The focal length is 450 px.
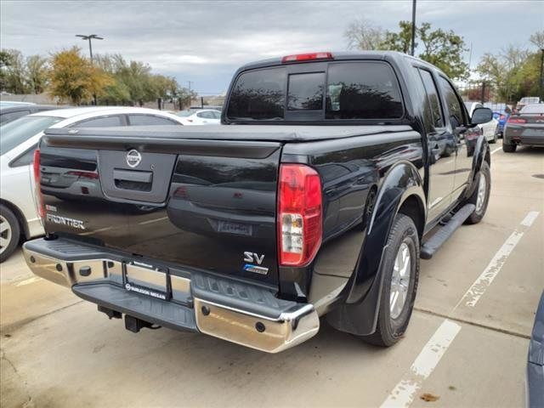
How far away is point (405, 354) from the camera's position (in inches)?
122

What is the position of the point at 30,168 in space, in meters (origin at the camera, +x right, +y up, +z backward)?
(-2.80, 0.41, -5.26)

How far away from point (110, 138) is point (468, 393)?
8.41ft

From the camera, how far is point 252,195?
209cm

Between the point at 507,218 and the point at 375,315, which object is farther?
the point at 507,218

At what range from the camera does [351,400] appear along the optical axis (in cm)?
265

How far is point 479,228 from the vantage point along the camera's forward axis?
20.0ft

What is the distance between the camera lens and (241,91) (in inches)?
175

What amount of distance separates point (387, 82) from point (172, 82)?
65.8 metres

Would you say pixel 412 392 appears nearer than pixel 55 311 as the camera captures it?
Yes

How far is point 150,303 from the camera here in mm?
2500

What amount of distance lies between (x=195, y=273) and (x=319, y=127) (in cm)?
126

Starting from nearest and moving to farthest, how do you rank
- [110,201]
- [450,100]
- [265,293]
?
1. [265,293]
2. [110,201]
3. [450,100]

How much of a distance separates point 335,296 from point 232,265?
0.58 metres

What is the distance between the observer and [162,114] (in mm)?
6566

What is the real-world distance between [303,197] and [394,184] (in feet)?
3.37

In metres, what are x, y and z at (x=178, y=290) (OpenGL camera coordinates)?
(-0.49, -0.46, -2.42)

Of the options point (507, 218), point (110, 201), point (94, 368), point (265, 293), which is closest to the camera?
point (265, 293)

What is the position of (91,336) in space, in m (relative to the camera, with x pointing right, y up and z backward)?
(-1.41, -1.03, -3.54)

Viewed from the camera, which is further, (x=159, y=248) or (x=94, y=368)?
(x=94, y=368)

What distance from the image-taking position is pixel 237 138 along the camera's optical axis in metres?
2.16

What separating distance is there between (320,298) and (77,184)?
164cm

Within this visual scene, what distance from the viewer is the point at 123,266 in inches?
104
